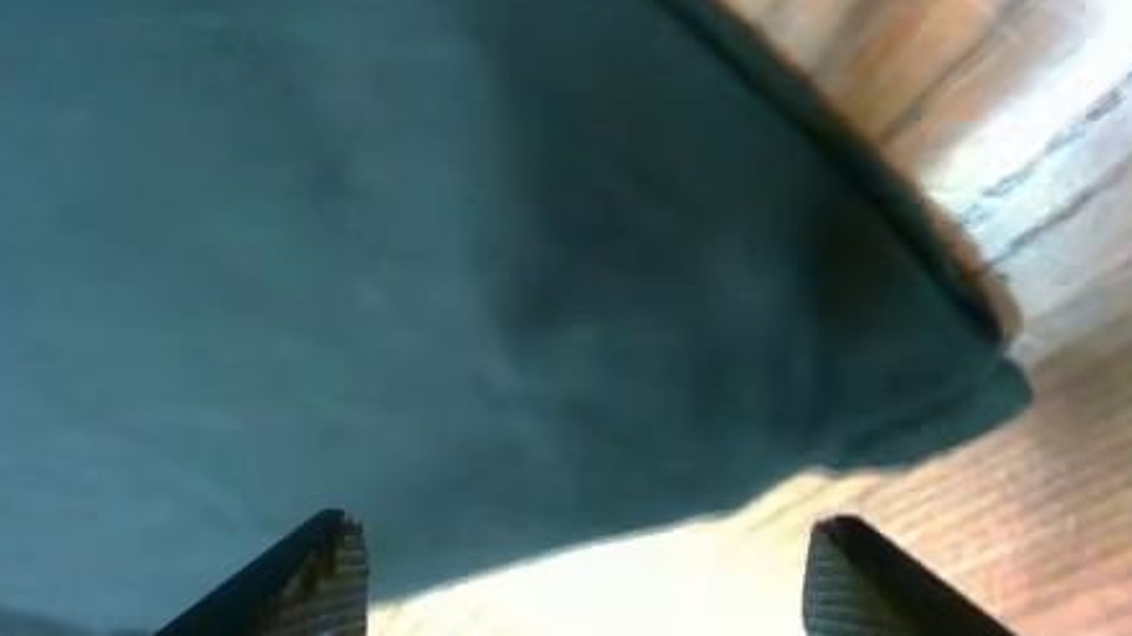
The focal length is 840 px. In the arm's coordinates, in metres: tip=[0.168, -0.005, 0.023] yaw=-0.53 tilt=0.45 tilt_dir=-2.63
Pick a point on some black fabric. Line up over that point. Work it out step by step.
Black fabric: at (297, 212)
Where the gripper would land: (641, 331)
Offset right in the image: about -0.051 m
Offset up in the image: about 0.010 m
Image right, in the arm's axes = (cos(yaw), sin(yaw)) = (cos(-0.53), sin(-0.53)) = (0.863, -0.506)
Image up, in the arm's axes = (-sin(yaw), cos(yaw)) = (0.506, 0.863)
Move = offset right * image right + offset up * image up = -0.051 * (0.863, -0.506) + 0.010 * (0.506, 0.863) = (-0.039, 0.034) m
Target = tip + move = (0.168, -0.005) + (-0.039, 0.034) = (0.129, 0.029) m
Length of the move = sqrt((-0.039)^2 + 0.034^2) = 0.052 m
Lined up before the move (within 0.02 m)? 0.052 >= 0.02, so no
